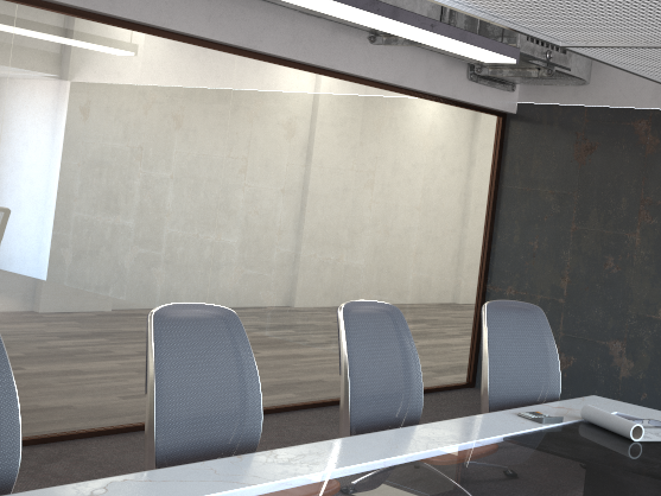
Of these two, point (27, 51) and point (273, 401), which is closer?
point (27, 51)

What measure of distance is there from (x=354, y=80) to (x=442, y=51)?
2.23 ft

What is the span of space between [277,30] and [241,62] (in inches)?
12.5

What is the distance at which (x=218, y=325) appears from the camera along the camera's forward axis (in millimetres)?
3806

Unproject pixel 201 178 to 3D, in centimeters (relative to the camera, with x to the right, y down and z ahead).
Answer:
(-81, -44, 677)

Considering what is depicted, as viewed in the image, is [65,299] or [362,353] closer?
[362,353]

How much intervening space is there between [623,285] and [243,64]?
11.8ft

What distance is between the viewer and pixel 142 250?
6517 mm

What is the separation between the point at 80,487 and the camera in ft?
9.74

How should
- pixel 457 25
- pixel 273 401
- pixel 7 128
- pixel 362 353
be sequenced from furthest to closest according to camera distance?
1. pixel 273 401
2. pixel 457 25
3. pixel 7 128
4. pixel 362 353

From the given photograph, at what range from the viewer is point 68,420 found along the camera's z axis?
20.7 feet

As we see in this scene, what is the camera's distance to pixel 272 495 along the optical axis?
10.1ft

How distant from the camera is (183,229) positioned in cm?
672

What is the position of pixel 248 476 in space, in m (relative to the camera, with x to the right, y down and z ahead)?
(-0.24, 0.68, 3.22)

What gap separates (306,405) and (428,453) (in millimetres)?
4072

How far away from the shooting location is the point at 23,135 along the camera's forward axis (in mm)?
5836

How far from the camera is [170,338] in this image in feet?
11.9

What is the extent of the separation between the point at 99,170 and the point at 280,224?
59.9 inches

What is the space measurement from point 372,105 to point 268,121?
1.06 m

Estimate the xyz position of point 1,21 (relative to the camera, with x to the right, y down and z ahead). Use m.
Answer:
(-1.72, -1.19, 5.65)

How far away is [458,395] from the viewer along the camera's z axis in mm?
8850

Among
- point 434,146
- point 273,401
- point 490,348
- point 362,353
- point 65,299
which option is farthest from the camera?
point 434,146

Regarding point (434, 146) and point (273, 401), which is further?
point (434, 146)
